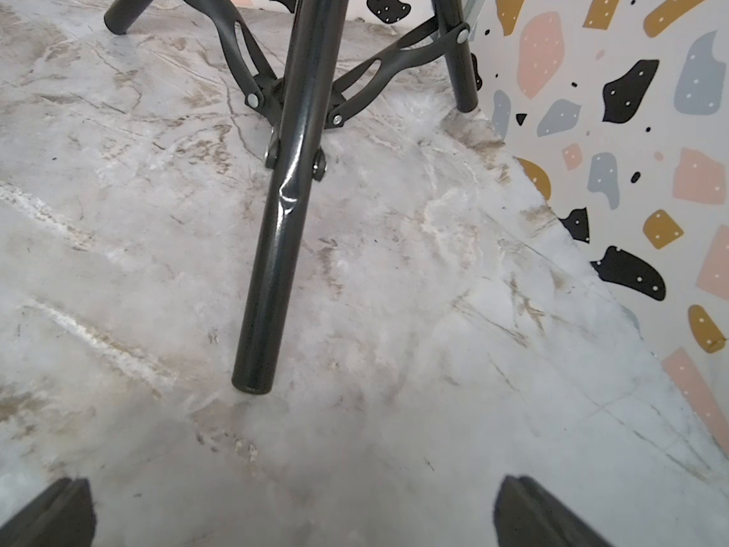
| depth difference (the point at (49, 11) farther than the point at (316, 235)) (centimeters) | 4.4 |
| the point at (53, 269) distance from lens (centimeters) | 16.6 |
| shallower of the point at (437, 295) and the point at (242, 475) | point at (242, 475) |
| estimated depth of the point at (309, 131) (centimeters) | 15.2 |
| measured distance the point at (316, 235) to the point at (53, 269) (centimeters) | 12.3 |
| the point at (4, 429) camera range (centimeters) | 12.9 |
